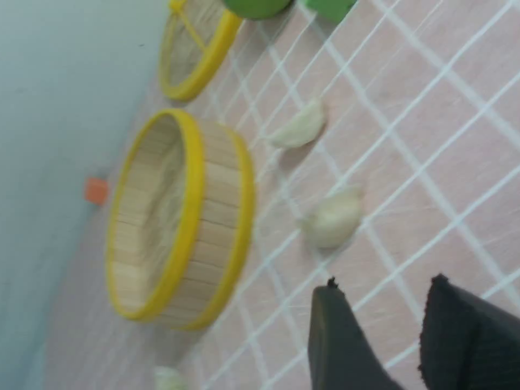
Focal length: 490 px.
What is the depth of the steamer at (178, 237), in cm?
45.4
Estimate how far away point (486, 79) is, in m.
0.259
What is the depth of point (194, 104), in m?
0.612
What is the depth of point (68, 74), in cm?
78.9
